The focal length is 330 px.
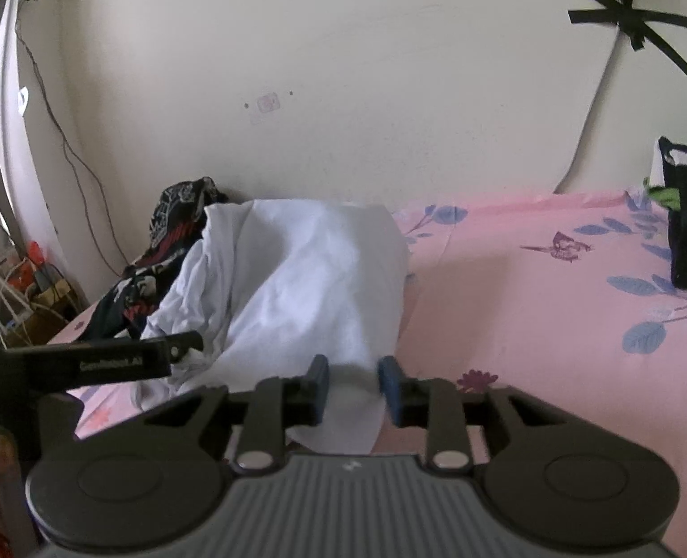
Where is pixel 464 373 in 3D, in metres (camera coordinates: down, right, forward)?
(0.053, 0.068, 0.175)

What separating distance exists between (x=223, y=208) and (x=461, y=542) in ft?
0.864

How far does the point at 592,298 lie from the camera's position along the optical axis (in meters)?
0.192

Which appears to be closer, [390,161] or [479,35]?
[479,35]

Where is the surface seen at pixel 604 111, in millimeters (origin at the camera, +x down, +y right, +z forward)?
(-204, 309, 269)

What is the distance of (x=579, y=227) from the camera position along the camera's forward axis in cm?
29.8

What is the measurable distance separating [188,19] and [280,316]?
0.537 meters

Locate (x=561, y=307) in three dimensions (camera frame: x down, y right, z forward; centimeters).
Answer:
(2.0, 15.3, 19.8)

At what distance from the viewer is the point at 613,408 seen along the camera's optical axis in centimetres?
11.3

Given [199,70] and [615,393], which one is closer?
[615,393]

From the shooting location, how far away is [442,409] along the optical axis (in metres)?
0.075

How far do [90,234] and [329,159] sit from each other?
66.4 cm

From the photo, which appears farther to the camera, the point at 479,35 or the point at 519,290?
the point at 479,35

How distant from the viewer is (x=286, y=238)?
245 mm

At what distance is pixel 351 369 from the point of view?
0.144 m

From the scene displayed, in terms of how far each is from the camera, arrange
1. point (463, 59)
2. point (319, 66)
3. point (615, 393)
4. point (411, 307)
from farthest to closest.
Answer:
point (319, 66)
point (463, 59)
point (411, 307)
point (615, 393)

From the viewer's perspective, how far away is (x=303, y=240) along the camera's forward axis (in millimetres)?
233

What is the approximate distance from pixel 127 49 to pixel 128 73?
0.057 metres

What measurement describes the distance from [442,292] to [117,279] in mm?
814

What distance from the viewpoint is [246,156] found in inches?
19.01

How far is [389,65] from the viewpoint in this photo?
347 mm

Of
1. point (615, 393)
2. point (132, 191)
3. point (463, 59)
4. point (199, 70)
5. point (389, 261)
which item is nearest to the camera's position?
point (615, 393)

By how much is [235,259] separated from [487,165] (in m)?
0.312
